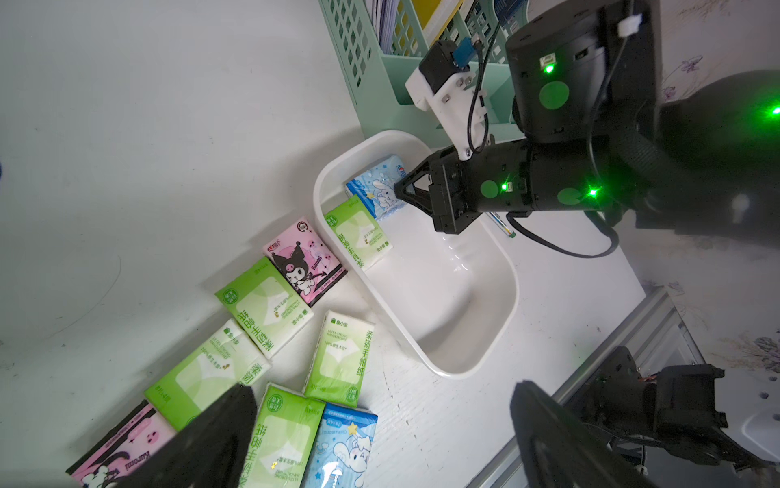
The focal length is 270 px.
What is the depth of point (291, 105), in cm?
35.0
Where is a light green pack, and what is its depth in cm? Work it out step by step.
Pixel: (272, 312)
Edges: (241, 275), (292, 337)
Span in pixels = √((292 − 241)² + (337 − 275)²) = 80 px
Actual span ≈ 7.1 cm
Depth = focal length × actual span ÷ span in pixels = 270 × 7.1 ÷ 80 = 24.0 cm
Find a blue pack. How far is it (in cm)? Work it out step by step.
Pixel: (337, 466)
Edges: (313, 445), (368, 457)
Span in pixels = √((368 − 313)² + (457 − 445)²) = 56 px
Actual span ≈ 5.1 cm
Depth = focal length × actual span ÷ span in pixels = 270 × 5.1 ÷ 56 = 24.6 cm
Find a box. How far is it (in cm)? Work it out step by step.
Pixel: (334, 382)
Edges: (315, 352), (365, 364)
Span in pixels = √((365 − 315)² + (364 − 352)²) = 51 px
Actual span ≈ 5.0 cm
Depth = focal length × actual span ÷ span in pixels = 270 × 5.0 ÷ 51 = 26.5 cm
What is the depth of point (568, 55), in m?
0.142
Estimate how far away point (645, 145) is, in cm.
14.7
